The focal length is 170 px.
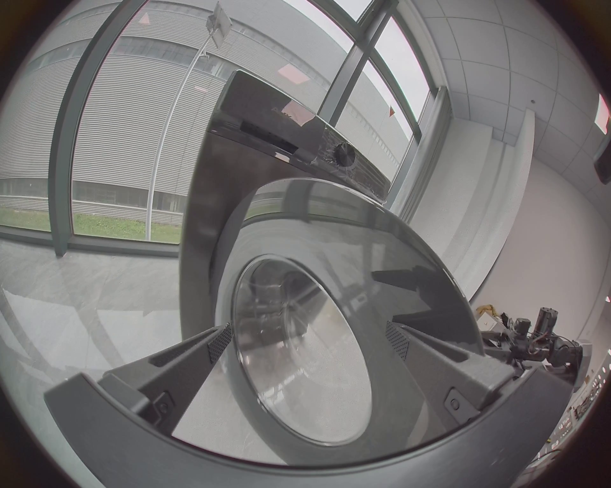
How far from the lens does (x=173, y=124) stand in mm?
589

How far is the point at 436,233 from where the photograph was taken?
2.001 meters

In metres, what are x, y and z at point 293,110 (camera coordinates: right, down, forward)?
(-0.021, -0.250, 0.259)

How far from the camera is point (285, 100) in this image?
24.3cm

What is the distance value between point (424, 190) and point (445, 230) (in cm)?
67.8

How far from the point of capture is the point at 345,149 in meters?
0.355

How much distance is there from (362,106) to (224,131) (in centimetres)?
145.4

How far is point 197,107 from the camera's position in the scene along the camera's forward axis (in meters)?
0.610

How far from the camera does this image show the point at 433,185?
2.009 meters

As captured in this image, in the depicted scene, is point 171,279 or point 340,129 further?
point 340,129

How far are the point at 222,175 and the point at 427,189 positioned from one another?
2.796 m

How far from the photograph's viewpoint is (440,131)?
5.243 ft

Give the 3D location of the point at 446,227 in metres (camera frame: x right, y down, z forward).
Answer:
(2.034, -0.229, 1.893)

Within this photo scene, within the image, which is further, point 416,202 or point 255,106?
point 416,202

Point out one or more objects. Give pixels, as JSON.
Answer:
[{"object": "door", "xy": [357, 267]}]

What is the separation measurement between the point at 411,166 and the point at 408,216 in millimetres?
700

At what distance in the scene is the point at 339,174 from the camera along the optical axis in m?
0.389

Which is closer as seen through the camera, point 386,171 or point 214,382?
point 214,382
